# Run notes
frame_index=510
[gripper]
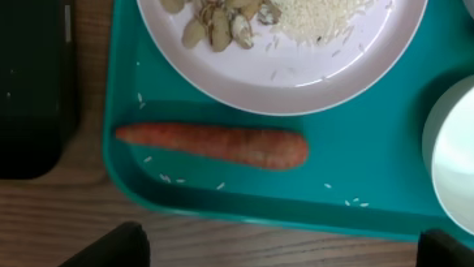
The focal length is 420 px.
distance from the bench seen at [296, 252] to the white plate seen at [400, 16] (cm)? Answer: Looks like 19.1 cm.
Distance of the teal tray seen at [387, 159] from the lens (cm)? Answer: 30.6 cm from the camera.
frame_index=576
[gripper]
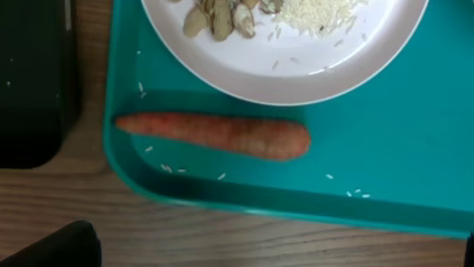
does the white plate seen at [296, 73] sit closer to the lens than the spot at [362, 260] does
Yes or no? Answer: Yes
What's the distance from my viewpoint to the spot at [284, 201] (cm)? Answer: Close to 30.9 cm.
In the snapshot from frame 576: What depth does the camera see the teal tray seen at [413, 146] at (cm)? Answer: That's 30.2 cm.
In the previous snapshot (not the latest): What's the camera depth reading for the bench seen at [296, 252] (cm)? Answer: About 33.2 cm from the camera.
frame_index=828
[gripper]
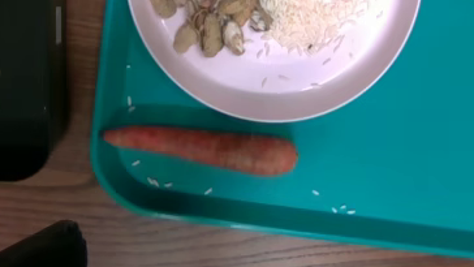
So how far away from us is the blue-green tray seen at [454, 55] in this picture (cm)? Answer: 28.6 cm, roughly.
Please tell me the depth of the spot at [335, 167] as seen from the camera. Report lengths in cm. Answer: The camera is 31.0 cm from the spot at [335, 167].
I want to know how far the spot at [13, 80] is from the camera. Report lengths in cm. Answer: Roughly 29.3 cm from the viewpoint.
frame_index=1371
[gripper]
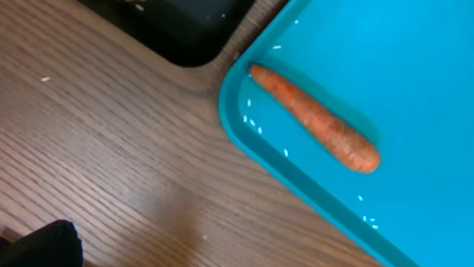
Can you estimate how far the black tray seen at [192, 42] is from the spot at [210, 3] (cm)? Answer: Straight line: 3.2 cm.
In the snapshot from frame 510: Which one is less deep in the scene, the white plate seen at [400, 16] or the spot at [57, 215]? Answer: It looks like the white plate seen at [400, 16] is nearer.
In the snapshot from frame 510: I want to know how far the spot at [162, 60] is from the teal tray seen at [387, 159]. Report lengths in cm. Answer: I get 17.6 cm.
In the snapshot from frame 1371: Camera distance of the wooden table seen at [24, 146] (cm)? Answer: The depth is 35.0 cm.
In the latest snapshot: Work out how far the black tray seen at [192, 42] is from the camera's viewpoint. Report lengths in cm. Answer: 31.8 cm, roughly.
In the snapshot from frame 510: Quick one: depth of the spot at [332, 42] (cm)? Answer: Around 27.8 cm.
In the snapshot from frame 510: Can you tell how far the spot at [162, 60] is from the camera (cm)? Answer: About 28.8 cm from the camera.
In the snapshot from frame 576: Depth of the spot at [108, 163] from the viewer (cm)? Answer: Its depth is about 31.4 cm.
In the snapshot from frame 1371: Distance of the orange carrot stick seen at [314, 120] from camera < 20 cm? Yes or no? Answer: No
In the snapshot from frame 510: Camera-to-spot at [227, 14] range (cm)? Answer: Roughly 26.4 cm.
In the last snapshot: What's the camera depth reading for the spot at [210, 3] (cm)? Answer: That's 30.9 cm.
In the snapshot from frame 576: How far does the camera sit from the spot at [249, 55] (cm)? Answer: 28.2 cm from the camera.
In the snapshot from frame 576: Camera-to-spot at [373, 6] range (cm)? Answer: 26.7 cm from the camera.
